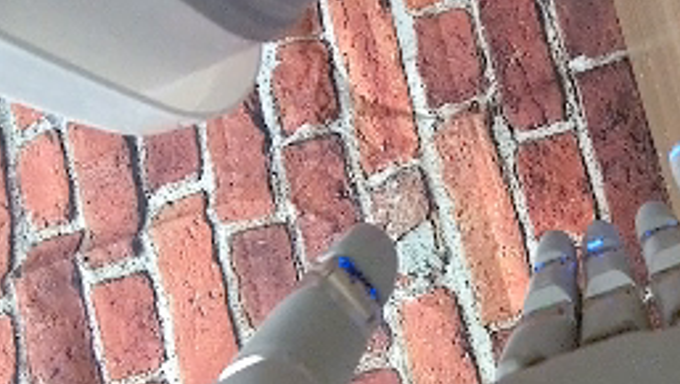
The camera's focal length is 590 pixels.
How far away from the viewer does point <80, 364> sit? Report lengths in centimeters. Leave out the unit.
64.1

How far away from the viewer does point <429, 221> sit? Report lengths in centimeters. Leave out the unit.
53.0

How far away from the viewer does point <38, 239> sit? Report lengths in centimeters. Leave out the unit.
68.0

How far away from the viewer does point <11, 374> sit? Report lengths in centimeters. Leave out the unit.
66.1

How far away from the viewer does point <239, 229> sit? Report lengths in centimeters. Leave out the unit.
60.1

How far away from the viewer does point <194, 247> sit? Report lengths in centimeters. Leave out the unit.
61.5

